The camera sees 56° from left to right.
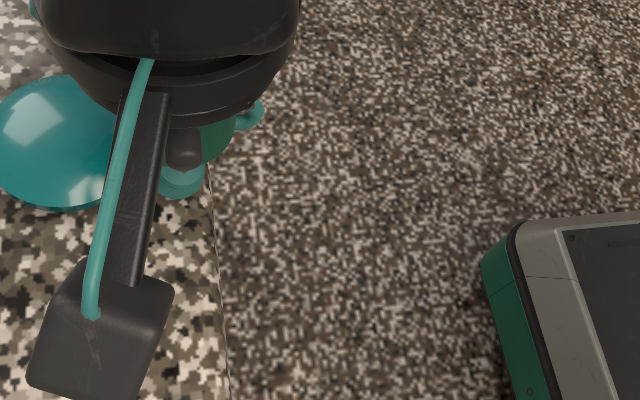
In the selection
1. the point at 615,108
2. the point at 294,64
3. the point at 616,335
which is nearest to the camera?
the point at 616,335

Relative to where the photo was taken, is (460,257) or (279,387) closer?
(279,387)

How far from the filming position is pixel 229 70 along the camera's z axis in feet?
0.492

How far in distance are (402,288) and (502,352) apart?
20.6cm

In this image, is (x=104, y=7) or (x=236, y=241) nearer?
(x=104, y=7)

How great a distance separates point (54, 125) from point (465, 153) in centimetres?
111.2

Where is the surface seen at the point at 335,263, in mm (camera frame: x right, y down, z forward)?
(29, 118, 1123)

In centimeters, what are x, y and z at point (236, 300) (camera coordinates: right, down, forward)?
(-14.6, 17.6, 106.1)

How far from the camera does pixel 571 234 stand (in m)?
0.942

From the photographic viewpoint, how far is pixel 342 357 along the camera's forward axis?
41.37 inches

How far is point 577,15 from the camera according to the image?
1520 millimetres

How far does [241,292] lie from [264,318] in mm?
62

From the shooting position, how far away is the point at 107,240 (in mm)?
121

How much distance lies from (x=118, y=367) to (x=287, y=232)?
39.59 inches

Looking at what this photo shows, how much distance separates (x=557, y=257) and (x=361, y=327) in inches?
13.98

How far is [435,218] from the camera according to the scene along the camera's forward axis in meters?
1.201

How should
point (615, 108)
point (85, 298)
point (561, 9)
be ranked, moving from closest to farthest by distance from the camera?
point (85, 298) → point (615, 108) → point (561, 9)

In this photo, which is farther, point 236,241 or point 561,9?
point 561,9

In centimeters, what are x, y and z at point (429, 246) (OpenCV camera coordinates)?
(21.2, 9.0, 117.2)

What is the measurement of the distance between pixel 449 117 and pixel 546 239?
0.442 metres

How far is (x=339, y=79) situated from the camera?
51.44 inches

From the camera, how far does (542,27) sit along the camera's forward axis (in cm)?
148.1

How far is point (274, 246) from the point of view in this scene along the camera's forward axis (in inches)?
43.97
